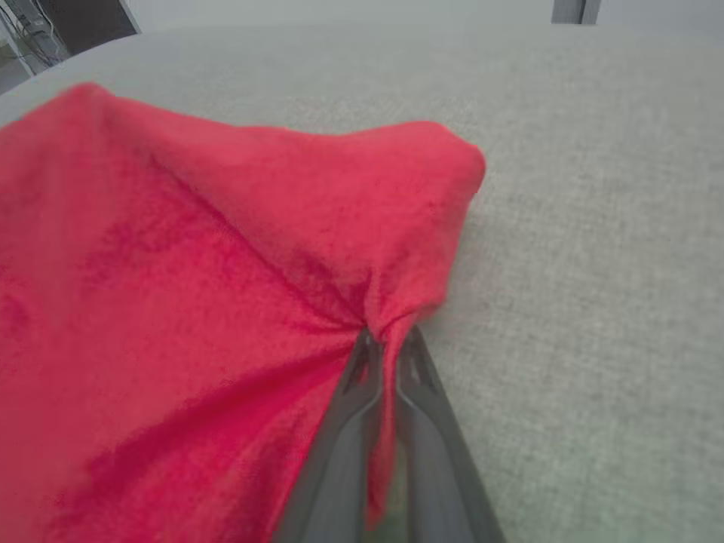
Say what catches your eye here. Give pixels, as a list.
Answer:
- red cloth [125,302]

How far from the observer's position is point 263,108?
0.821 feet

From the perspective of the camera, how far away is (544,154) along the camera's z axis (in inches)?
6.51

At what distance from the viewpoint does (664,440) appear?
3.40 inches

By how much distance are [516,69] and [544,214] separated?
140mm

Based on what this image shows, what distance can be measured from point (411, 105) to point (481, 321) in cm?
15.1

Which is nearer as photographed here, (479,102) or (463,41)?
(479,102)

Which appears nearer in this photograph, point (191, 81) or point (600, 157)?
point (600, 157)

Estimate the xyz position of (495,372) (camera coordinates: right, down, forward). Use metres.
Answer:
(0.039, 0.029, 0.105)

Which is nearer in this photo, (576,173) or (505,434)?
(505,434)

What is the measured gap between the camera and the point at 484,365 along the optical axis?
10.7 cm

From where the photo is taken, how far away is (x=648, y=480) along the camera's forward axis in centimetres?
8.2

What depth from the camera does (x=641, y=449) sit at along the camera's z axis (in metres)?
0.086

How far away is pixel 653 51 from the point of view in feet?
0.736

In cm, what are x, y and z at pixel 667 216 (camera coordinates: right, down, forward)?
(11.2, -2.0, 13.1)

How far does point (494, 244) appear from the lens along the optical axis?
0.135 meters

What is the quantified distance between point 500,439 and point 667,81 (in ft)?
0.734
